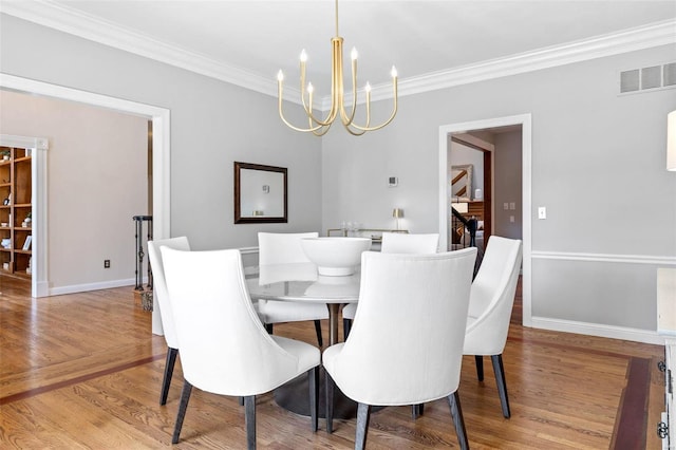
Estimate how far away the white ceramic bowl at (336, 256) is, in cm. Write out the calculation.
Opposite edges: (302, 248), (371, 248)
True size ≈ 38.3 cm
Size in the image = 371 − 302 = 69 px
Focal length ≈ 440 px
Distance from the camera = focal length × true size ÷ size in the image = 440 × 38.3 ÷ 69 = 244.2 cm
